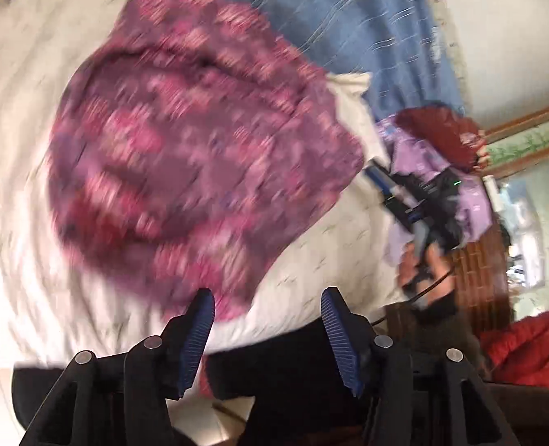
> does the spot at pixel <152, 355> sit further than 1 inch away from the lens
Yes.
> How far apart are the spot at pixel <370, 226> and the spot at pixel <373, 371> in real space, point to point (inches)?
15.9 inches.
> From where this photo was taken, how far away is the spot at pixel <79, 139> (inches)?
5.0 inches.
